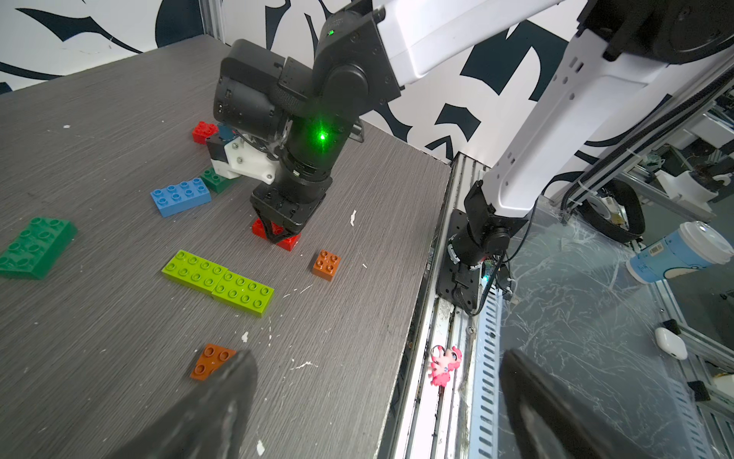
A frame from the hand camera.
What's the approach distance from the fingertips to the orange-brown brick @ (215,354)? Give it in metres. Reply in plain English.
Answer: Along where the gripper points, the separation between its tips and the orange-brown brick @ (215,354) is 0.123 metres.
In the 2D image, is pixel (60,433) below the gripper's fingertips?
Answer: Yes.
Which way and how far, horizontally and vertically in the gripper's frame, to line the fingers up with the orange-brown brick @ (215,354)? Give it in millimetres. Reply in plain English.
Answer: The alignment correction needed for the orange-brown brick @ (215,354) in gripper coordinates is 171 millimetres left and 158 millimetres down.
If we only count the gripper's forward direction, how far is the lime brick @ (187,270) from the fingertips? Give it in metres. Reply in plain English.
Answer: The forward distance from the fingertips along the tool axis to the lime brick @ (187,270) is 0.191 metres.
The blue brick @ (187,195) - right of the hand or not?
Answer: no
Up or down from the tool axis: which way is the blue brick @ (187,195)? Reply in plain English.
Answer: To aim directly at the blue brick @ (187,195), the end effector must shift, in its own frame, down.
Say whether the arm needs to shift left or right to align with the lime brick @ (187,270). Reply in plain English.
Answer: Compared with the jaws, the lime brick @ (187,270) is off to the left.
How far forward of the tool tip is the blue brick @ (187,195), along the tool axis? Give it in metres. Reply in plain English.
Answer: The gripper's remaining advance to be level with the blue brick @ (187,195) is 0.282 metres.
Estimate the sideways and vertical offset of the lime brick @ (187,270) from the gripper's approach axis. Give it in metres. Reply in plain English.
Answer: To line the gripper up with the lime brick @ (187,270) in its own frame, it should move 0.228 metres left and 0.104 metres down.
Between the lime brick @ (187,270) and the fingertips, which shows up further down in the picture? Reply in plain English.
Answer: In the picture, the fingertips appear further down.
